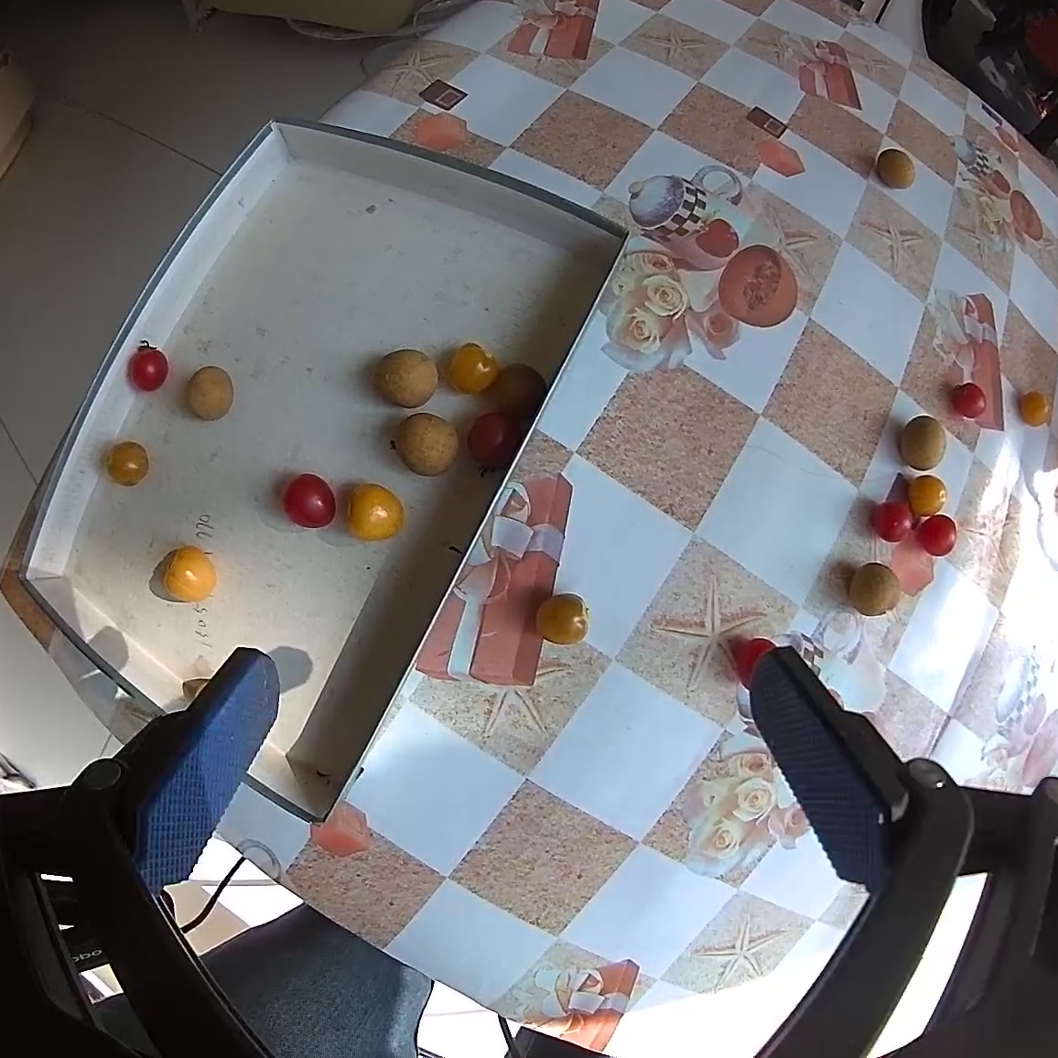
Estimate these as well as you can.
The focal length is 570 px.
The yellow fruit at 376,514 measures 2.3 cm across.
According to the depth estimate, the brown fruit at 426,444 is 22.5 cm from the camera.
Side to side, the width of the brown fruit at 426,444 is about 2.6 cm.
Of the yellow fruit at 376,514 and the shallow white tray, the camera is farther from the shallow white tray.
